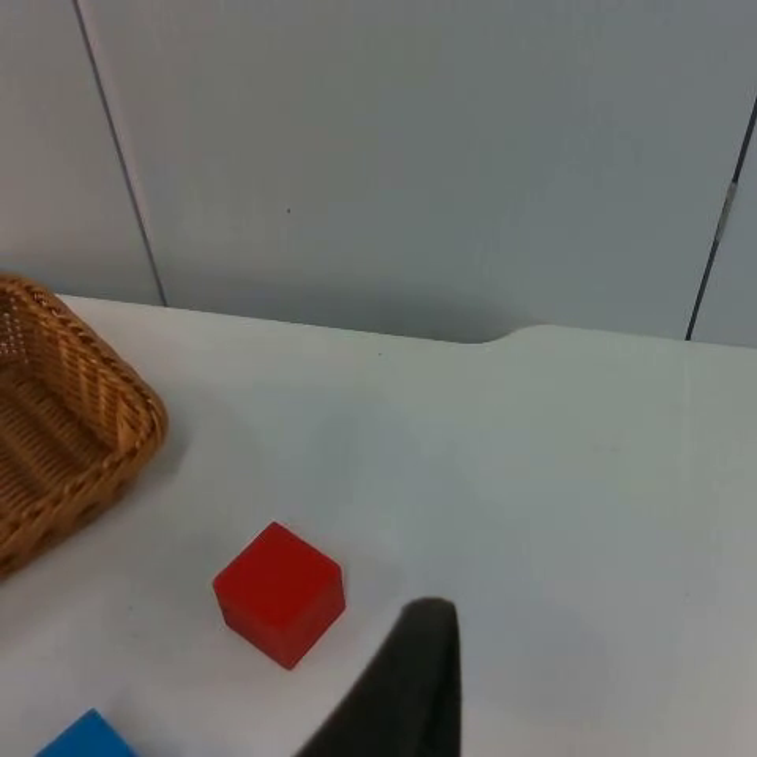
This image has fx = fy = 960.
Q: Knock the blue cube at column 79, row 734 into the red cube at column 278, row 592: which way does the red cube at column 278, row 592 go on camera, left or right?
A: Right
Q: To set a cup down right next to the blue cube at column 79, row 734, which side of the image should it go on, left or right?
A: Left
Q: Cropping in from just one edge, from which edge, bottom or top, would the red cube at column 278, row 592 survive longer than the blue cube at column 79, row 734?
A: Bottom
